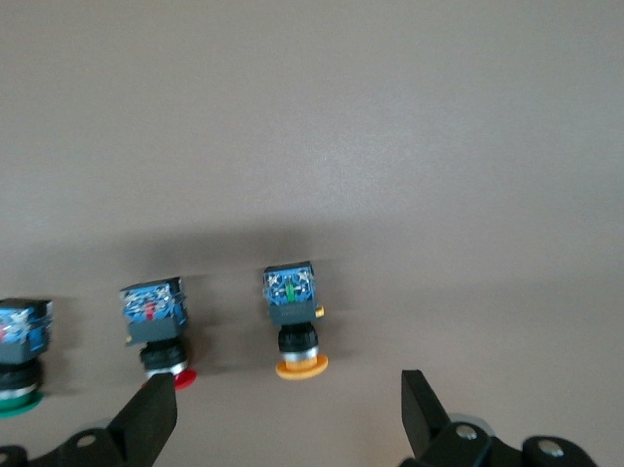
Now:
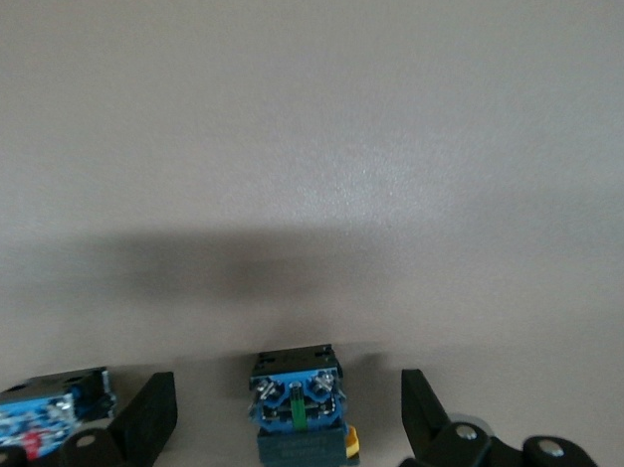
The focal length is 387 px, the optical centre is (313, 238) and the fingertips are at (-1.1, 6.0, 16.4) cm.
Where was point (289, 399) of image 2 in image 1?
[284, 285]
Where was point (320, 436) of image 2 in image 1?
[302, 304]
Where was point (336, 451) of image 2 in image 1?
[310, 313]
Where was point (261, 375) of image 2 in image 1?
[268, 272]
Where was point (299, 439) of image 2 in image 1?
[290, 306]
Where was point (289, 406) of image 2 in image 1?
[284, 289]
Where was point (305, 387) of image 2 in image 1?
[293, 279]
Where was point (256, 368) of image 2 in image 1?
[266, 270]
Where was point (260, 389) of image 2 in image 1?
[268, 280]
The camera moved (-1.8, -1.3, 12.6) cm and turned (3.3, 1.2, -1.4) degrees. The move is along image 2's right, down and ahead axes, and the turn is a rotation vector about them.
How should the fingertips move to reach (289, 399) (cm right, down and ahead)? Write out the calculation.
Match in image 1: (284, 285)
Lens distortion: small
Without the rotation = (284, 285) rotated by (-3.3, -1.2, 1.4) degrees = (274, 307)
Parallax in y = 307 - 399 = -92 px
Pixels from centre = 307 - 238 = 69 px
Depth = (focal length × move down - pixels from centre × move ahead) / parallax = (387 × (-1.3) - 69 × 12.6) / (-92) = (-503.1 - 869.4) / (-92) = -1372.5 / (-92) = 14.9 cm
Right of the camera = (x - centre x) × depth / focal length = (289 - 313) × 14.9 / 387 = -0.9 cm
Down from the camera = (y - centre y) × depth / focal length = (399 - 238) × 14.9 / 387 = 6.2 cm
Offset = (right, down, depth) - fingertips = (-0.9, 6.2, 14.9) - (-1.1, 6.0, 16.4) = (0.2, 0.2, -1.5) cm
Between the fingers? yes
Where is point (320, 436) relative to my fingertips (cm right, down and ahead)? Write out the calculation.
Match in image 1: (302, 304)
Lens distortion: small
Without the rotation = (302, 304) rotated by (-3.3, -1.2, 1.4) degrees = (292, 327)
Parallax in y = 327 - 436 = -109 px
Pixels from centre = 327 - 238 = 89 px
Depth = (focal length × move down - pixels from centre × move ahead) / parallax = (387 × (-1.3) - 89 × 12.6) / (-109) = (-503.1 - 1121.4) / (-109) = -1624.5 / (-109) = 14.9 cm
Right of the camera = (x - centre x) × depth / focal length = (320 - 313) × 14.9 / 387 = 0.3 cm
Down from the camera = (y - centre y) × depth / focal length = (436 - 238) × 14.9 / 387 = 7.6 cm
Offset = (right, down, depth) - fingertips = (0.3, 7.6, 14.9) - (-1.1, 6.0, 16.4) = (1.4, 1.6, -1.5) cm
Between the fingers? maybe
